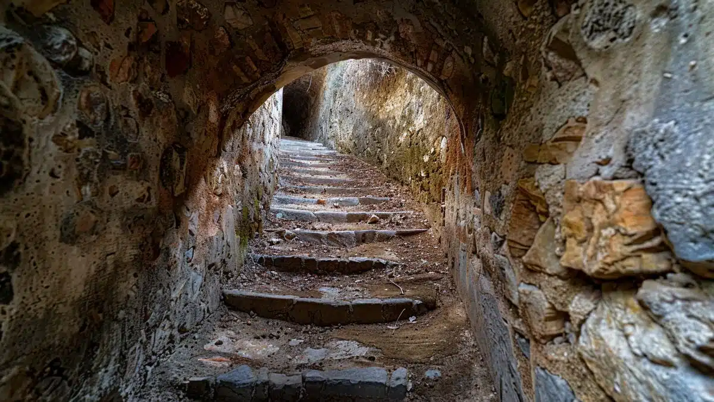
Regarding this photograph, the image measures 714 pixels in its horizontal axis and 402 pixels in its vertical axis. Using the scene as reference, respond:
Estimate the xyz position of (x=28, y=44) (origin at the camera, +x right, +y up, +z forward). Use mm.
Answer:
(-742, 352, 769)

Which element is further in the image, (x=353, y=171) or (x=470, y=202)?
(x=353, y=171)

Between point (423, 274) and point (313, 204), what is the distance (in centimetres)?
166

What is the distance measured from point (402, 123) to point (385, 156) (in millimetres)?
674

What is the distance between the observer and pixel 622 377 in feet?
1.95

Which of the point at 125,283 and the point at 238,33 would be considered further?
the point at 238,33

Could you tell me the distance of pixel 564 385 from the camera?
780 millimetres

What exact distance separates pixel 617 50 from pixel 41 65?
1242 millimetres

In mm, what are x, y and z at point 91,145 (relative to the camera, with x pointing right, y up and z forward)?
(-757, 158, 970)

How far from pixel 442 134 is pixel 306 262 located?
134 centimetres

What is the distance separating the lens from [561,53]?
31.4 inches

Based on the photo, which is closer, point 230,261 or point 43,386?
point 43,386

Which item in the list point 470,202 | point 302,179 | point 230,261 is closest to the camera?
point 470,202

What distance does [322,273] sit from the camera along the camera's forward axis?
238cm

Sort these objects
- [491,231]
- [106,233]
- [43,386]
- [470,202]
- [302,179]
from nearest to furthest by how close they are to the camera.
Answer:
1. [43,386]
2. [106,233]
3. [491,231]
4. [470,202]
5. [302,179]

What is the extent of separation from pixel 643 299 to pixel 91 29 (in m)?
1.42

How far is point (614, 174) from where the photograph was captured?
63 cm

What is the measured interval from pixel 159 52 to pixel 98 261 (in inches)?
29.3

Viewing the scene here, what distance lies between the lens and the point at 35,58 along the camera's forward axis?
2.57 ft

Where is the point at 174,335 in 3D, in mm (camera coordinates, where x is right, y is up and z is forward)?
(-811, -593, 1509)

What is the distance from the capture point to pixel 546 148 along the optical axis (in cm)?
86

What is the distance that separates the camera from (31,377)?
830 mm

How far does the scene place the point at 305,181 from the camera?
13.6 ft
